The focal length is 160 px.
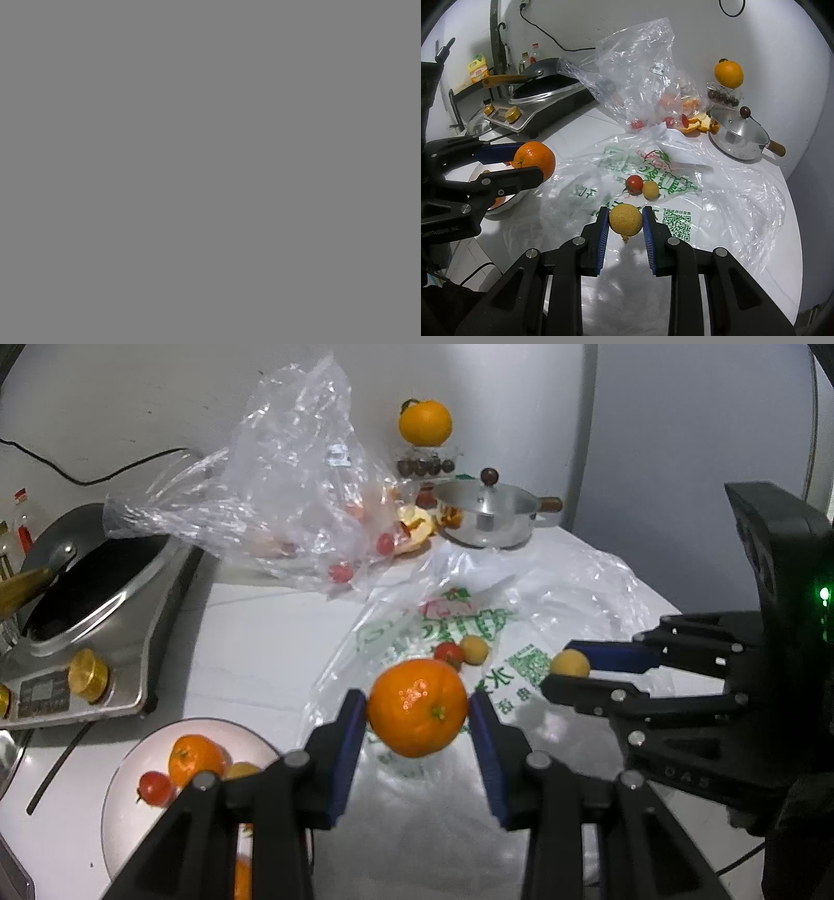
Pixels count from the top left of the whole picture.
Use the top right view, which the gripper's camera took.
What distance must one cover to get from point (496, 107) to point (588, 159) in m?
0.438

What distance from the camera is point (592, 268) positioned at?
0.214ft

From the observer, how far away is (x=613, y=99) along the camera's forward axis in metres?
0.382

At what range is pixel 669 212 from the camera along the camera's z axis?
214 mm

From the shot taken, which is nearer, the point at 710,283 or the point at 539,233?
the point at 710,283

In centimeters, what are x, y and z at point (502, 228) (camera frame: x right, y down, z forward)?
(-19.0, 9.3, 18.0)

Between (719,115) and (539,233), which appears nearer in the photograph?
(539,233)

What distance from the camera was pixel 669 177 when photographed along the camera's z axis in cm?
25.9

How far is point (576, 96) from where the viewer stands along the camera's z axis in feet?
1.339

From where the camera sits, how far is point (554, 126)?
1.320ft

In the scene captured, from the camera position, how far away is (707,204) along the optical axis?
0.212m

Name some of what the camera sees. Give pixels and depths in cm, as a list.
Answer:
- red tomato (634, 184): 22.7 cm
- small yellow fruit (625, 220): 10.9 cm

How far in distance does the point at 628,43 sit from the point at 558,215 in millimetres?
359

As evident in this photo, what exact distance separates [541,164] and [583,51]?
2.262ft

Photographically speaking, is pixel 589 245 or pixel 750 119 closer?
pixel 589 245

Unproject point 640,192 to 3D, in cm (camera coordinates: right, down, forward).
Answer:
(2.3, 3.6, 24.0)

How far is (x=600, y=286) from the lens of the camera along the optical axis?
0.141 meters

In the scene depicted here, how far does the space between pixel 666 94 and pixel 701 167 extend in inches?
7.79
